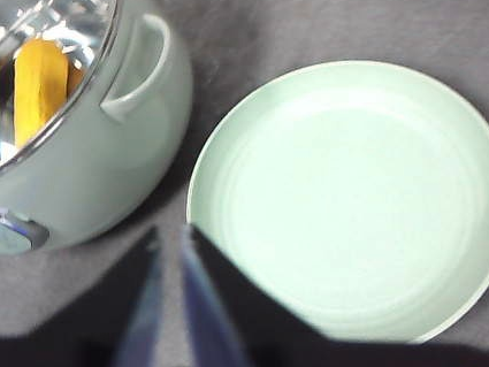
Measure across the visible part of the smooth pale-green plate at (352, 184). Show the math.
Actual span ≈ 19.8 cm
Opposite edges: (238, 103), (488, 284)
Span in the image = √((488 − 238)² + (284 − 103)²) = 309 px
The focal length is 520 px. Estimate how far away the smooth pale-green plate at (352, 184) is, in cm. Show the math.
Depth = focal length × actual span / span in the image = 520 × 19.8 / 309 = 33.3 cm
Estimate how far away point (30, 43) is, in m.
0.45
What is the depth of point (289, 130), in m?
0.39
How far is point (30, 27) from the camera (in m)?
0.48
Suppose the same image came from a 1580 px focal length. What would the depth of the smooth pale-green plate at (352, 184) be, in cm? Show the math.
Depth = focal length × actual span / span in the image = 1580 × 19.8 / 309 = 101.2 cm
